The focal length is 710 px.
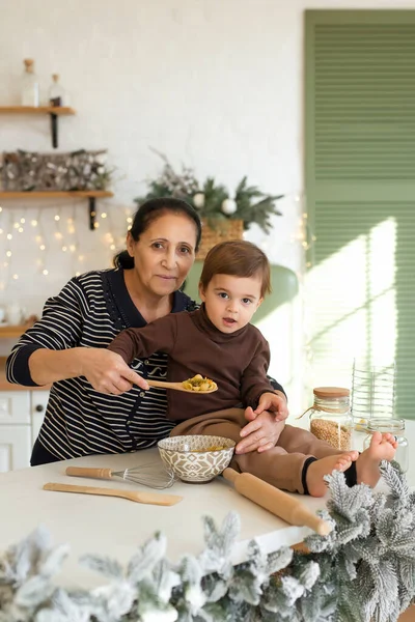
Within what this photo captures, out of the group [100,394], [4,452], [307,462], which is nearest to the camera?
[307,462]

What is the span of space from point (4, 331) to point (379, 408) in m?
1.87

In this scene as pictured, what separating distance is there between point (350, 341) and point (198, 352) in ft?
7.35

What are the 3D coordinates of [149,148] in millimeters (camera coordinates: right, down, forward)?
(-297, -839, 3693)

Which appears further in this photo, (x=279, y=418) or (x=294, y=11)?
(x=294, y=11)

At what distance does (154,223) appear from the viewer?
68.6 inches

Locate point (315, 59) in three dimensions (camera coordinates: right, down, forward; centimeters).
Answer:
(55, -129, 365)

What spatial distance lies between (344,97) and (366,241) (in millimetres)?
742

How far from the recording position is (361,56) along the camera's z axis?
12.0ft

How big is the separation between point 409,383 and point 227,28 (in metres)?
2.06

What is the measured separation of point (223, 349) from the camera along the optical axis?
166 centimetres

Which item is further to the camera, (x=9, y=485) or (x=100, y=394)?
(x=100, y=394)

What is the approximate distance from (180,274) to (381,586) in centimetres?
87

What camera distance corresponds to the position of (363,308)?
3.74 meters

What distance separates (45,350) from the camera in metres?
1.59

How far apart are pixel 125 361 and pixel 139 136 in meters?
2.38

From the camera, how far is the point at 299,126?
370 cm

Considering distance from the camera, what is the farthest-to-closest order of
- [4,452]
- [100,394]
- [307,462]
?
[4,452], [100,394], [307,462]

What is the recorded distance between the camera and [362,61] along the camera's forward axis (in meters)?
3.65

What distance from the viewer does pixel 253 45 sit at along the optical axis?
3668mm

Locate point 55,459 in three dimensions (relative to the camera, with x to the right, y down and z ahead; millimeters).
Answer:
(-389, 381, 1832)

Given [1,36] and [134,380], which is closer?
[134,380]

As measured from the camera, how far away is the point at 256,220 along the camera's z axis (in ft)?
11.5
